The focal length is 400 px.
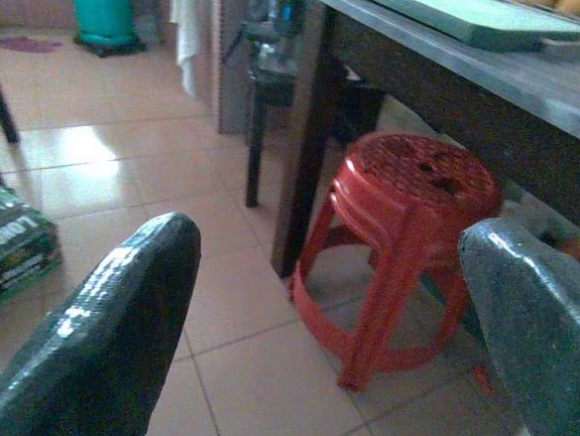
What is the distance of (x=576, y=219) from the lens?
1.234 feet

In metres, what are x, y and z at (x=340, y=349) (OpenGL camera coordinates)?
(0.106, -0.272, -0.835)

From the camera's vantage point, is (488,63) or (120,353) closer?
(120,353)

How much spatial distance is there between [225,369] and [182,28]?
1209mm

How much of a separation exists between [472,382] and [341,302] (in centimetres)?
34.9

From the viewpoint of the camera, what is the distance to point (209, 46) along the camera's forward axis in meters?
1.458

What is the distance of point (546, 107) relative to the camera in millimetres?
348

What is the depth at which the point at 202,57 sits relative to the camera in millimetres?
1533

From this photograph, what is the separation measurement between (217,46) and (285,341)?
1017mm

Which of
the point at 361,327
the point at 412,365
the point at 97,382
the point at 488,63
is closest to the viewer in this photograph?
the point at 97,382

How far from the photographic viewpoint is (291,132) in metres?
0.830

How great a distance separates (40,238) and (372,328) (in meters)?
0.755

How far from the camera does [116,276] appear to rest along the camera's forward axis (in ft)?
0.229

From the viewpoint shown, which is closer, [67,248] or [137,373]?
[137,373]

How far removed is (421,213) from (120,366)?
1.926 ft

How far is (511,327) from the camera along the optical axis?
7.9cm

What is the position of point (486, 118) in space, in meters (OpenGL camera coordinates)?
(0.220, 0.111, -0.441)

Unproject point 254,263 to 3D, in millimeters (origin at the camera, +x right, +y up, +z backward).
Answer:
(-94, -121, -1082)

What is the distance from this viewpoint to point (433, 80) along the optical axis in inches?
19.36

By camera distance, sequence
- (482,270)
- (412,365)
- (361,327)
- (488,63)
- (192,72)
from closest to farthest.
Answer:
(482,270)
(488,63)
(361,327)
(412,365)
(192,72)

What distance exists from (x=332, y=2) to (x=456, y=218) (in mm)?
382

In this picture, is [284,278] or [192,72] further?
[192,72]

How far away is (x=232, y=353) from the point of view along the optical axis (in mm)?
890
